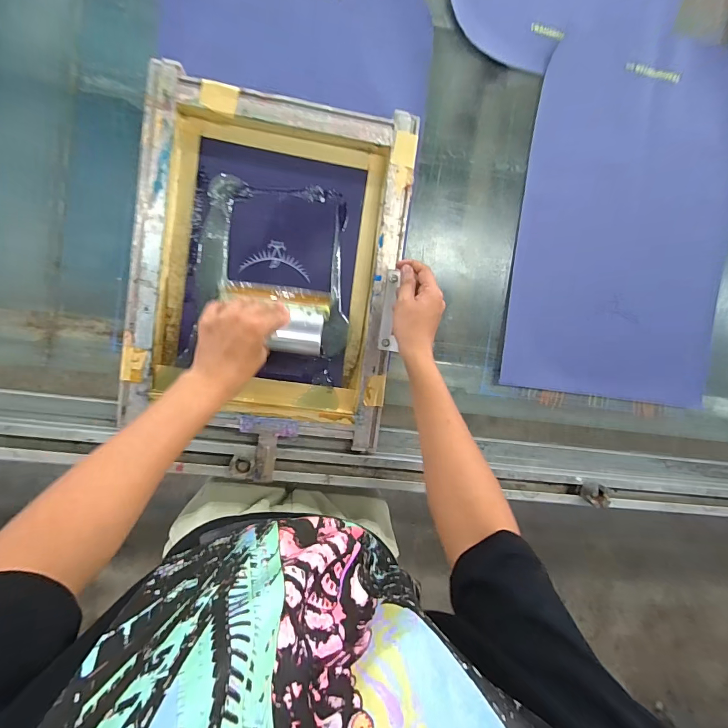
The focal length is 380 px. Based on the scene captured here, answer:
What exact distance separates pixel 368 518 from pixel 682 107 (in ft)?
2.920

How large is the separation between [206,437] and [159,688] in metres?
0.397

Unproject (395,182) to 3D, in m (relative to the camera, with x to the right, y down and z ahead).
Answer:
(0.047, -0.271, 0.564)

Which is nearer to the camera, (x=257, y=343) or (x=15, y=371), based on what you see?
(x=257, y=343)

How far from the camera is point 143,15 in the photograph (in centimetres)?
53.6

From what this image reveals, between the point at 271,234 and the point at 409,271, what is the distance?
21.8 cm

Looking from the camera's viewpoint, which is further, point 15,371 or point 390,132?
point 15,371

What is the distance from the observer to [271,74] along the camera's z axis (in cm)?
61.1

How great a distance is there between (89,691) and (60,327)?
494mm

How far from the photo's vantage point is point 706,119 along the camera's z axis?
0.661m

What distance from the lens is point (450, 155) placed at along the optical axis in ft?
2.003

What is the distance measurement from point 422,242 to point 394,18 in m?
0.329

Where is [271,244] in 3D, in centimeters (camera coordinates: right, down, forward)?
(-14.1, -18.1, 57.2)

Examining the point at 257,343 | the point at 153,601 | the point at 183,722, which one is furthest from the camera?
the point at 257,343

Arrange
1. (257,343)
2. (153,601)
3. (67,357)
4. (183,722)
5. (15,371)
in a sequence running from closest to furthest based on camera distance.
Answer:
(183,722), (153,601), (257,343), (67,357), (15,371)

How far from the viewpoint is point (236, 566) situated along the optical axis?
1.085ft

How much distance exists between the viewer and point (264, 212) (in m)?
0.567

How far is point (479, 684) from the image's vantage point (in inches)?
8.80

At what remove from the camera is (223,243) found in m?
0.561

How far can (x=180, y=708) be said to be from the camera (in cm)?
19.0

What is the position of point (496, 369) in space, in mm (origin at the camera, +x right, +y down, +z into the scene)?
(223, 10, 635)

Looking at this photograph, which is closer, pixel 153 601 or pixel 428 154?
pixel 153 601

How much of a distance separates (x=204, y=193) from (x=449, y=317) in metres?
0.419
